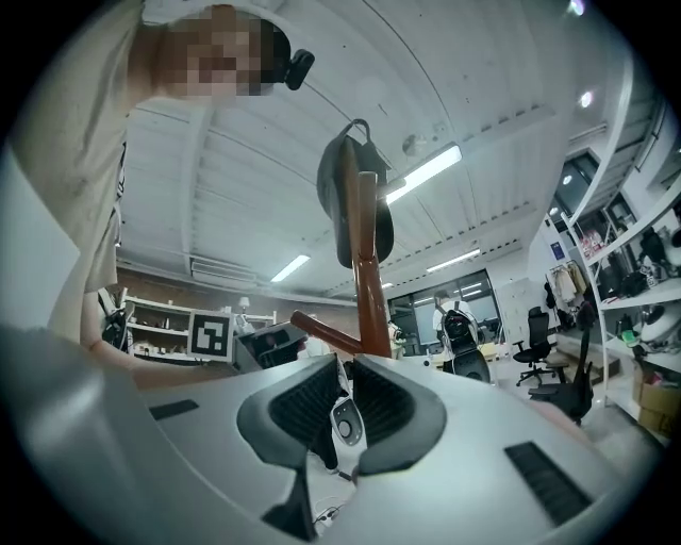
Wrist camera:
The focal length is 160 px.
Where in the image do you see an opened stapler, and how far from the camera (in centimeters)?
no opened stapler visible
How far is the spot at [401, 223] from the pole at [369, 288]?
~251.5 cm
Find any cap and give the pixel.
[334, 186]
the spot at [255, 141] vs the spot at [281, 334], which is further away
the spot at [255, 141]
